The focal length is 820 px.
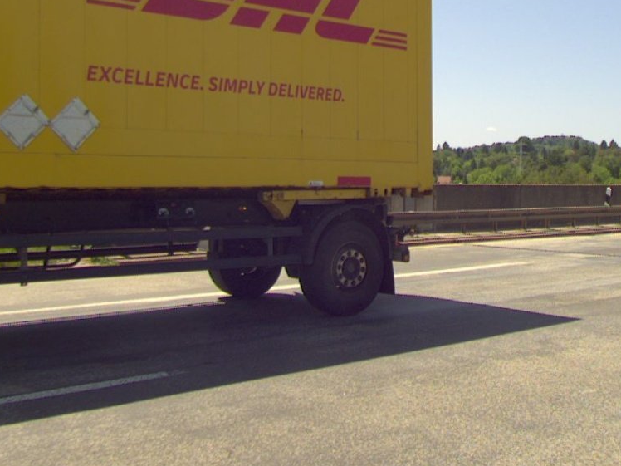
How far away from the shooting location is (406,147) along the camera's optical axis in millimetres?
9803

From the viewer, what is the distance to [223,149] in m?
8.26

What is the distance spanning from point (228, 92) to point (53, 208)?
200 centimetres

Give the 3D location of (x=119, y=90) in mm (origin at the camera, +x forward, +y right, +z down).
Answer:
(7542, -1732, -1251)

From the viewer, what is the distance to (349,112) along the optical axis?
9204mm

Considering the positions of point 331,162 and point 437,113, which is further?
point 437,113

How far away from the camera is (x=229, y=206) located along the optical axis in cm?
905

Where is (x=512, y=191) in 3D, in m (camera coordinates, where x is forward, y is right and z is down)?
(24.34, 6.06, -1.19)

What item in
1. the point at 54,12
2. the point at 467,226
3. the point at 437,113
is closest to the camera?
the point at 54,12

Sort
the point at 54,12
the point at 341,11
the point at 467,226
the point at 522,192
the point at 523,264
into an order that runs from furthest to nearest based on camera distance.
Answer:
the point at 522,192 → the point at 467,226 → the point at 523,264 → the point at 341,11 → the point at 54,12

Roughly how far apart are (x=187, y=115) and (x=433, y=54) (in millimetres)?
3512

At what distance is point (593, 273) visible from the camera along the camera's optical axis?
1336cm

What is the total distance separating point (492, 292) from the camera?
11.2m

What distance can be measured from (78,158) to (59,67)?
77 cm

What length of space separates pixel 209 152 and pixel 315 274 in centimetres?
197

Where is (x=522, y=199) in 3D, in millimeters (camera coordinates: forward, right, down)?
(24740, 6451, -974)

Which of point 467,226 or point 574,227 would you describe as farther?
point 574,227

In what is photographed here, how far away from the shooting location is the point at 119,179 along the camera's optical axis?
24.9 feet

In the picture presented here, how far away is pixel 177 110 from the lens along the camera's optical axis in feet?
26.0

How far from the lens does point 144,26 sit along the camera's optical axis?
7.69m

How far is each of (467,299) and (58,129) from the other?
18.4 ft

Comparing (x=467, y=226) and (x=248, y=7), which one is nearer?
(x=248, y=7)

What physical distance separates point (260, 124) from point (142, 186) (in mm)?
1420
